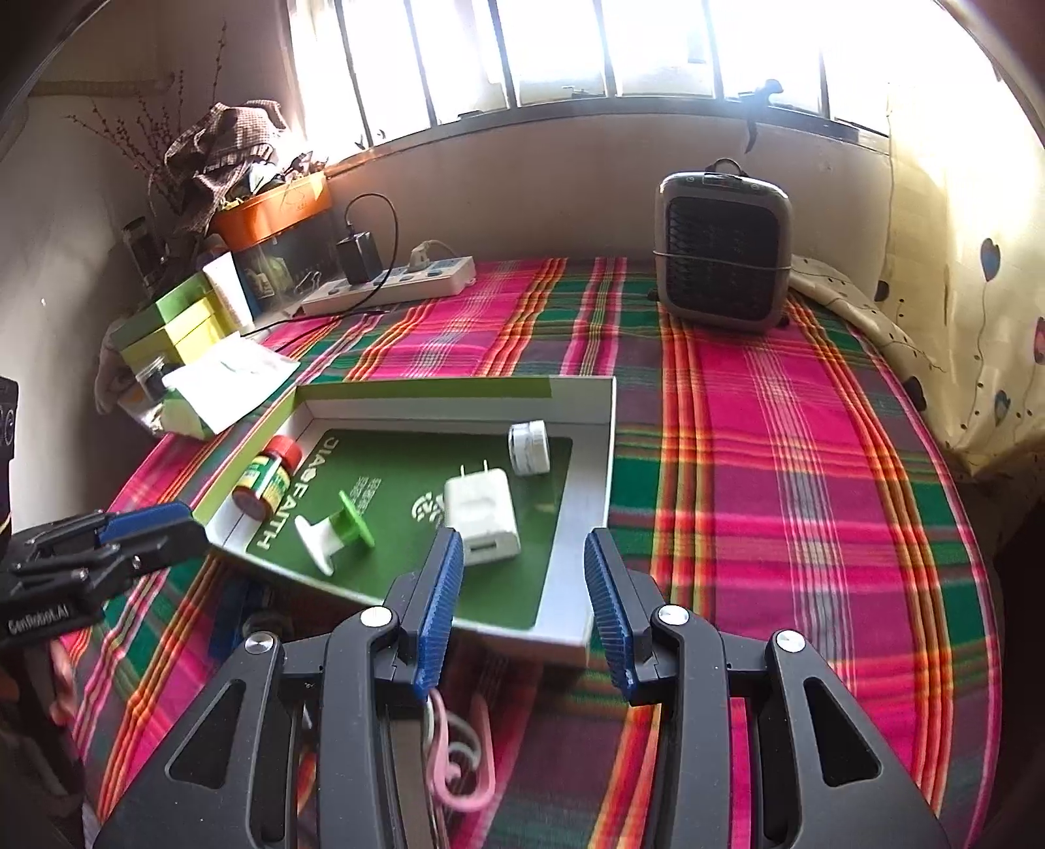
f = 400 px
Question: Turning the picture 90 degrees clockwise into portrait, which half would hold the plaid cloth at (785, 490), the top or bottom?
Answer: Bottom.

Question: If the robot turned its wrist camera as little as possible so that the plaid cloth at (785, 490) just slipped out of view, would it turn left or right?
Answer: Left.

